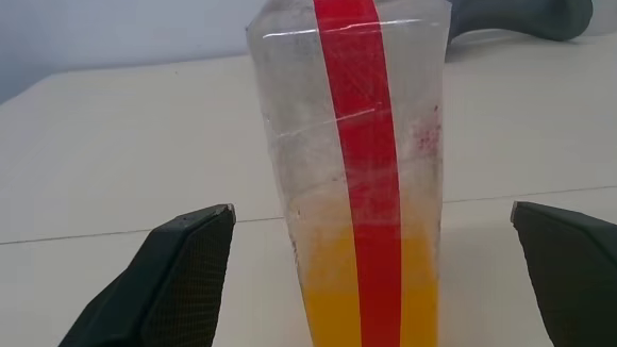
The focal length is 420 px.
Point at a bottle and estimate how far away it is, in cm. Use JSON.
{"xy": [348, 36], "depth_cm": 8.6}
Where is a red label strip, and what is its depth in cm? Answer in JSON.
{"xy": [346, 11], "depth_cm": 8.8}
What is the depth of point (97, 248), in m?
0.240
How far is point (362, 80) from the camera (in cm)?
9.0
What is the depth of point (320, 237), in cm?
11.3
